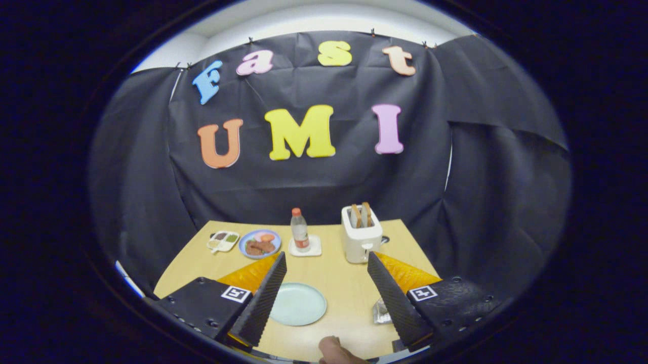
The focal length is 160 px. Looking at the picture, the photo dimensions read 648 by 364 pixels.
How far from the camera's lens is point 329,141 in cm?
80.4

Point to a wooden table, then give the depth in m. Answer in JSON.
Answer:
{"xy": [344, 283], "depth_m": 0.459}

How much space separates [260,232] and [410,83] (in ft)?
4.08

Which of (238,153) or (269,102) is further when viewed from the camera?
(238,153)

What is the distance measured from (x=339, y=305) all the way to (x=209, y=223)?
912 millimetres

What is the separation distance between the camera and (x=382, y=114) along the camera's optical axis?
0.75 metres

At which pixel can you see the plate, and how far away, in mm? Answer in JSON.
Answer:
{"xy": [298, 304], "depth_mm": 363}

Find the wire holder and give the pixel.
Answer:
[380,311]

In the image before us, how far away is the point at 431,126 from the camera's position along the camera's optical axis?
73.8 cm

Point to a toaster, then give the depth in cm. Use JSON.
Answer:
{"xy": [360, 238], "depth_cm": 49.4}

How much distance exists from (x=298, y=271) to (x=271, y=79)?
1083 millimetres

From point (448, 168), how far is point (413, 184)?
10.35 inches

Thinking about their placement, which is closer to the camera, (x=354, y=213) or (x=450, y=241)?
(x=354, y=213)

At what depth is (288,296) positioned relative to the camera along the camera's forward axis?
394 millimetres

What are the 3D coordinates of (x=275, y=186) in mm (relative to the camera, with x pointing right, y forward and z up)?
(-292, 865, -8)

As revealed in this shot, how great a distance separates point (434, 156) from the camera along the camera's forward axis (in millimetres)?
786

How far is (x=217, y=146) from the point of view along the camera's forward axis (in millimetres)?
769

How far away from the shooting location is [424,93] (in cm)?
68.3

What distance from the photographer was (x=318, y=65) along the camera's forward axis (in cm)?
66.4

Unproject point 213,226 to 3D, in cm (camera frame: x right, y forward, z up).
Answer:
(-69.0, 76.3, -28.3)

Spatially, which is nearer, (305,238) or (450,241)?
(305,238)
